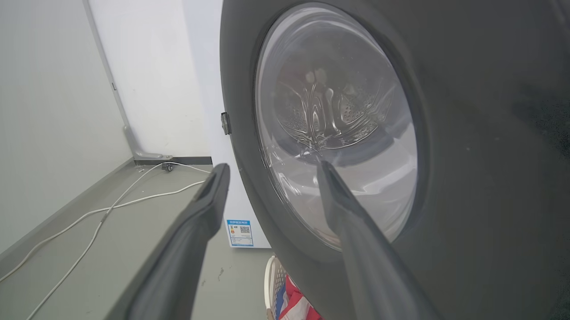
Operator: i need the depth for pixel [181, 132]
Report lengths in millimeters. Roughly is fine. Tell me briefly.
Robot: Roughly 1176 mm.
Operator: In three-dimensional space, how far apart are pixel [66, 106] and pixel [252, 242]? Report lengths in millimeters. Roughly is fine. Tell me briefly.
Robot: roughly 921 mm
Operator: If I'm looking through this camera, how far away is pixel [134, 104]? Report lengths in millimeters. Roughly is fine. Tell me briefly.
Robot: Roughly 1118 mm.
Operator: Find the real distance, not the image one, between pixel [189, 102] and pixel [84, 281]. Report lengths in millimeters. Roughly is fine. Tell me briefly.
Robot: About 810 mm.
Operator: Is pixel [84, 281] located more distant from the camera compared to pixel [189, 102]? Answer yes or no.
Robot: no
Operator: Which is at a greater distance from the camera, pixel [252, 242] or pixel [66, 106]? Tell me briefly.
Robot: Pixel [66, 106] is further away.
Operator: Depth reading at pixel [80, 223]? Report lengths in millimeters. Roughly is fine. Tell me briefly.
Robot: About 859 mm from the camera.
